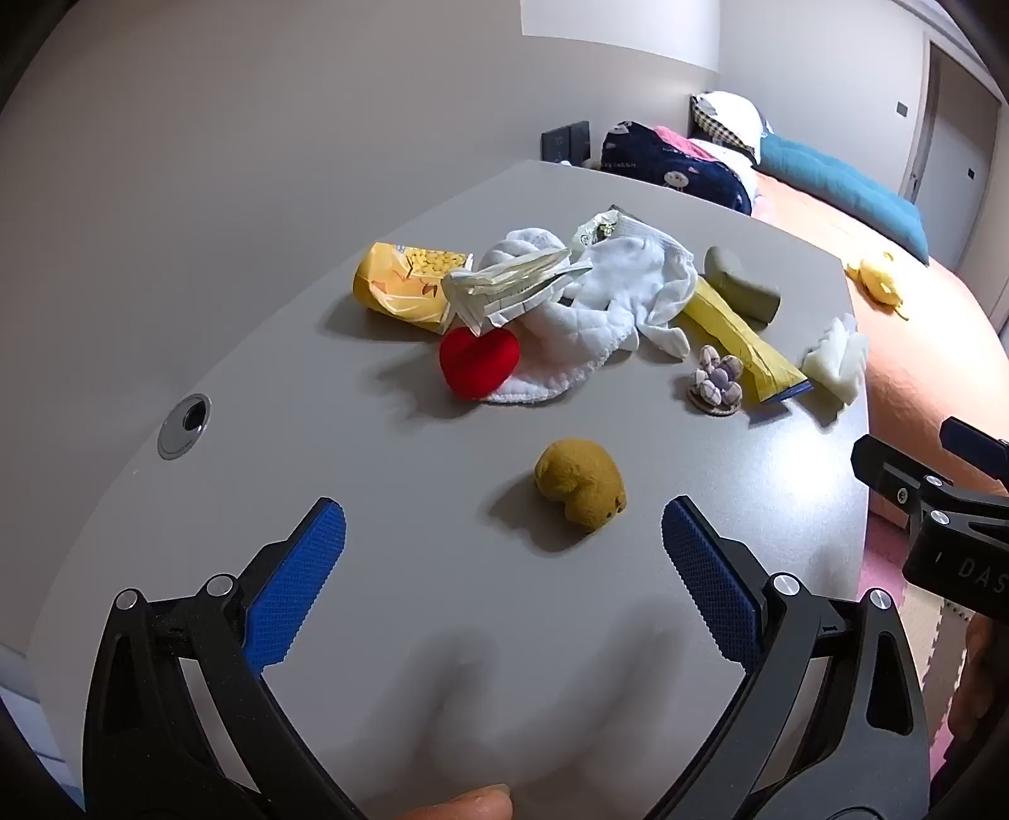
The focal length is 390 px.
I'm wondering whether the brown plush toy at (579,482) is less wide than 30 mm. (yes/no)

no

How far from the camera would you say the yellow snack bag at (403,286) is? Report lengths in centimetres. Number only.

28.9

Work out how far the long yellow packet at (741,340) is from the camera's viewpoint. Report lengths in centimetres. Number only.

22.7

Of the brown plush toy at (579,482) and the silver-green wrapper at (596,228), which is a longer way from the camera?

silver-green wrapper

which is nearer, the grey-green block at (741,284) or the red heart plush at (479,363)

red heart plush

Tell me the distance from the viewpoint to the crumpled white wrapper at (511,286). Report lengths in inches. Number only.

8.3

